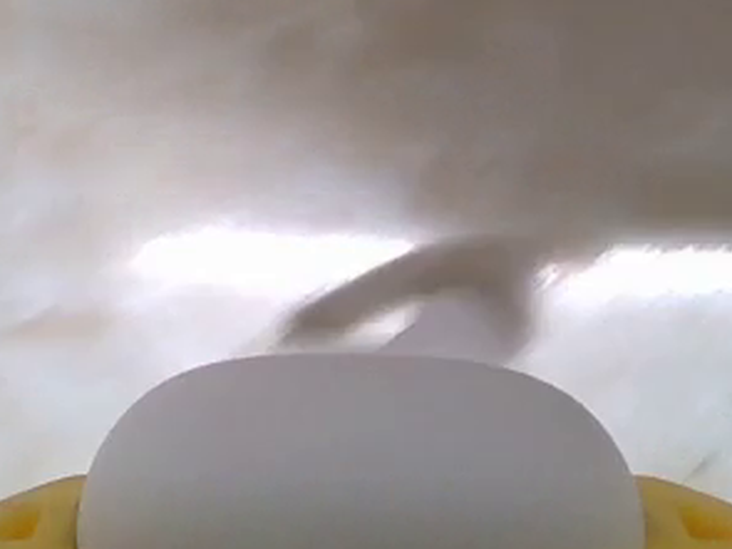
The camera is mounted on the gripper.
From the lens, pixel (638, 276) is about 12 centimetres away.
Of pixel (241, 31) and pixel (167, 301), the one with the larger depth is pixel (167, 301).
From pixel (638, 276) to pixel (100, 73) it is 7 centimetres.
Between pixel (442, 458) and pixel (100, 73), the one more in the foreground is pixel (442, 458).
